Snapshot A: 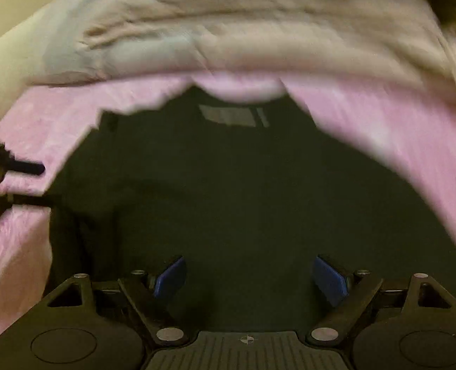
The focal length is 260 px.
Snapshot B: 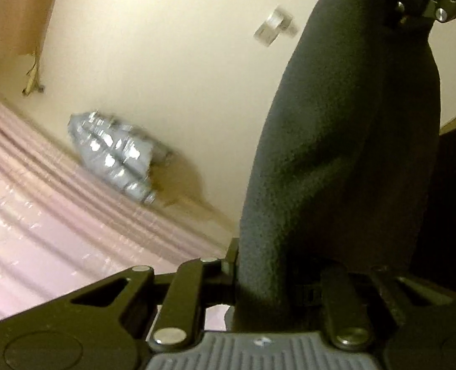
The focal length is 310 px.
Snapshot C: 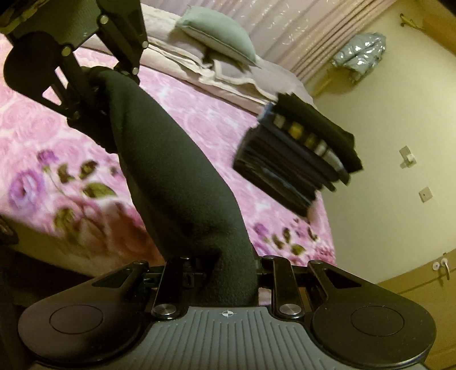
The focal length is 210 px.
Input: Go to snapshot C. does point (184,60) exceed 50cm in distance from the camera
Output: yes
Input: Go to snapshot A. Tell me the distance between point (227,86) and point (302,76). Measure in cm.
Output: 11.5
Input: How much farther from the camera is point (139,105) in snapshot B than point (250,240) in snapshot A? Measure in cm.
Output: 150.3
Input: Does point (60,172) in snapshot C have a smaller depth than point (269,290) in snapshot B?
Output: no
